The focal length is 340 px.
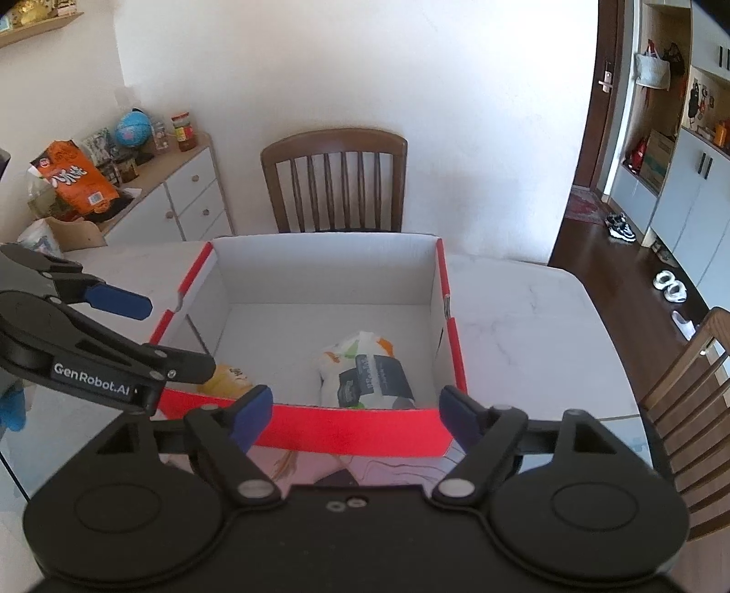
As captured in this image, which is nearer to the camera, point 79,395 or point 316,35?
point 79,395

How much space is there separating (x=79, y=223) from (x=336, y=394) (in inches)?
29.34

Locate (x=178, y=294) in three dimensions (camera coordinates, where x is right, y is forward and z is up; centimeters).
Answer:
(-18.8, 32.4, 1.8)

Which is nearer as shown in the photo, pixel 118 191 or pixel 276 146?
pixel 118 191

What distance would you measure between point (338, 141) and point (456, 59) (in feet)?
1.461

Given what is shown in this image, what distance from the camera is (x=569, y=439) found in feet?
0.225

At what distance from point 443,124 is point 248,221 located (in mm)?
811

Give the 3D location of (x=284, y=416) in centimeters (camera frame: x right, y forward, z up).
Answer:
(-5.4, 24.1, -7.8)

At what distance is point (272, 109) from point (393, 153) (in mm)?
426

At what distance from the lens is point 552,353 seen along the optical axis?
37.4 cm

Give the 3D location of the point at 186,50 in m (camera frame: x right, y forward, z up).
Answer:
(-0.567, 0.769, 0.868)

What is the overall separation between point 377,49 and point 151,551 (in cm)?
108.9

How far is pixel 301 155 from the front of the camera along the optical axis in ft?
3.150

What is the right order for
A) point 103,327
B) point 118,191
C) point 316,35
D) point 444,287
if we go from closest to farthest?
point 103,327 < point 444,287 < point 118,191 < point 316,35

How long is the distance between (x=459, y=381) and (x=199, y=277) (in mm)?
296

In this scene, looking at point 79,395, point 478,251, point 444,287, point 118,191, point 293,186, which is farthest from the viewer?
point 478,251

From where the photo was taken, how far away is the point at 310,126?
97.5 centimetres

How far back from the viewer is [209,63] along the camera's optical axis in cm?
81.2

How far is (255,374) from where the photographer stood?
0.374 meters

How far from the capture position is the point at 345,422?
0.241 m

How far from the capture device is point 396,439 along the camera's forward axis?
26.5 cm

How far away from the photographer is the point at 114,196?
62.3 cm

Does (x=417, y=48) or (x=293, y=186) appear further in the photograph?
(x=293, y=186)
